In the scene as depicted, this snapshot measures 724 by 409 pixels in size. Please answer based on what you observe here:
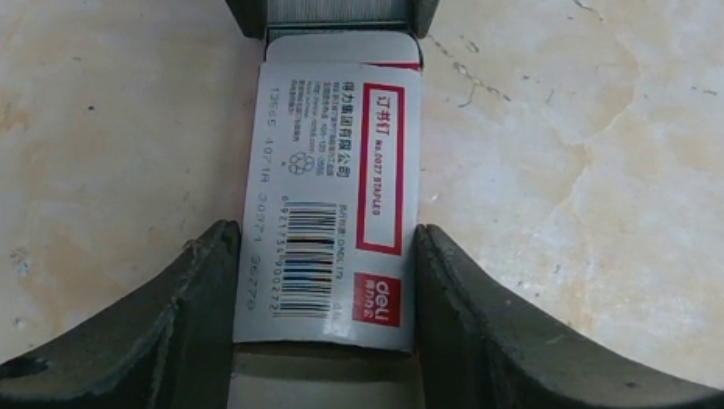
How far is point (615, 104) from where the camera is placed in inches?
6.87

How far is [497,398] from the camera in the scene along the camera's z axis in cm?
7.8

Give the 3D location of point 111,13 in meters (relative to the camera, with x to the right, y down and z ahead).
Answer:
(-0.069, -0.053, 0.179)

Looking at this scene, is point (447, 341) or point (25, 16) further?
point (25, 16)

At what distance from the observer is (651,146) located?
0.170 m

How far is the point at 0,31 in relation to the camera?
0.174m

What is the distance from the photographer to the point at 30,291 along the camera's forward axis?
0.147m

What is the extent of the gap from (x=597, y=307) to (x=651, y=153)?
0.143 feet

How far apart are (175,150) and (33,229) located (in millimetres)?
37

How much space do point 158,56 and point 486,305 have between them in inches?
4.58

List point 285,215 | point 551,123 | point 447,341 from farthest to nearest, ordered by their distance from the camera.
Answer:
point 551,123 > point 285,215 > point 447,341

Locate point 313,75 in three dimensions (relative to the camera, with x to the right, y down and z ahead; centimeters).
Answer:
(-1.2, -3.1, 15.9)

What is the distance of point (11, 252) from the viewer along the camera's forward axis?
0.150 meters

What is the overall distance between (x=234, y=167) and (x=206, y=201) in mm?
11

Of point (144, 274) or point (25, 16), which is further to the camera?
point (25, 16)

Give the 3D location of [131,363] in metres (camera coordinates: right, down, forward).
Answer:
(-0.026, 0.018, 0.075)

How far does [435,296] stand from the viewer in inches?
4.60

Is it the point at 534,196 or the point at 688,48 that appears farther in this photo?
the point at 688,48

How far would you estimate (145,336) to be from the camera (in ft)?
0.278

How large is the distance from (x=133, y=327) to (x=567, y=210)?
109 millimetres

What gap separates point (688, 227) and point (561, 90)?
0.147 ft

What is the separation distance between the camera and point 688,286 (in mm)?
156

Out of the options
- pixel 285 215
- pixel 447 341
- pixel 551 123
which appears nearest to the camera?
pixel 447 341
